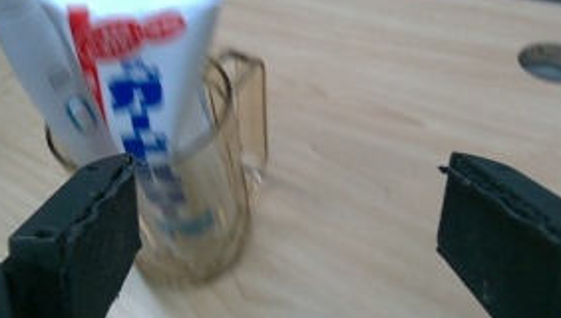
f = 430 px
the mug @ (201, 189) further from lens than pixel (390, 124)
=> nope
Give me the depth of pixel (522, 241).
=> 0.074 meters
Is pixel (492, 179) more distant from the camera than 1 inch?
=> yep
